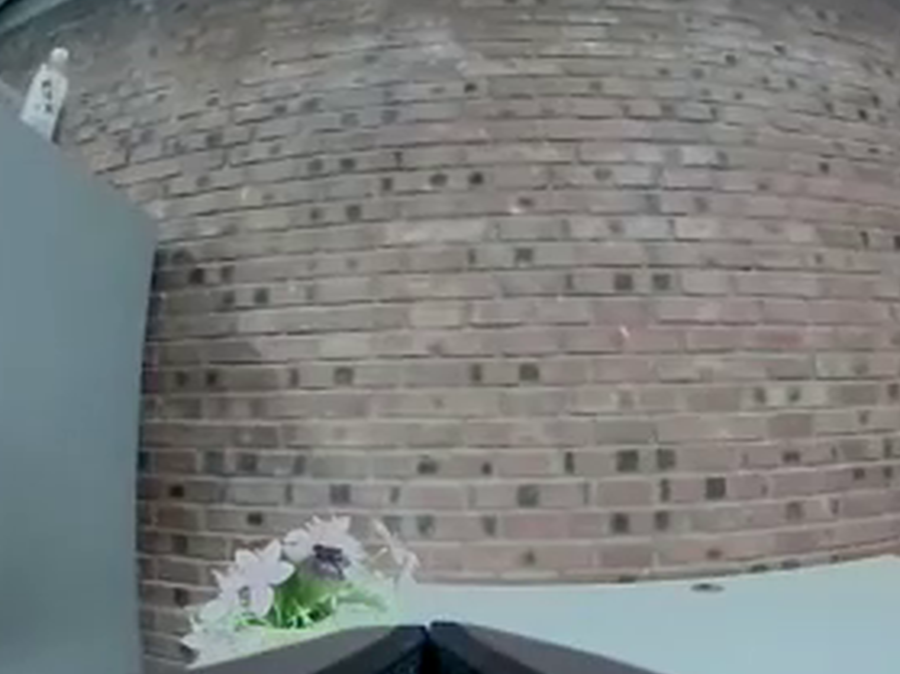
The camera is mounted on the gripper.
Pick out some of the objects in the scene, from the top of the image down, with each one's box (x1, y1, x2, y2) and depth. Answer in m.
1. white bottle: [23, 48, 68, 142], 0.660 m
2. white flower bouquet: [184, 516, 416, 664], 0.474 m

